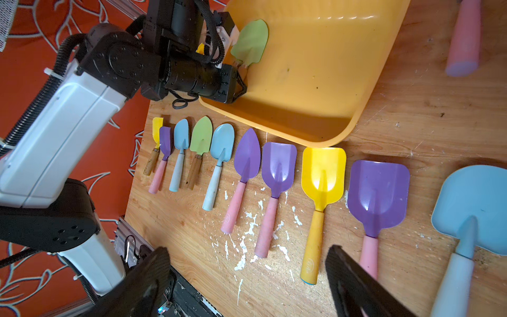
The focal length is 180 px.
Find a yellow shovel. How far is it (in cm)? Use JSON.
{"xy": [157, 120], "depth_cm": 61.3}
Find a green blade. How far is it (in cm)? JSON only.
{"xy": [203, 129], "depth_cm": 50.0}
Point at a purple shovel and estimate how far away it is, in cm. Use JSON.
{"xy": [379, 181], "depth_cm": 25.6}
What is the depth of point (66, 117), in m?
0.215
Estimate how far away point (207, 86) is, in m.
0.336
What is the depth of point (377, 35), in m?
0.292
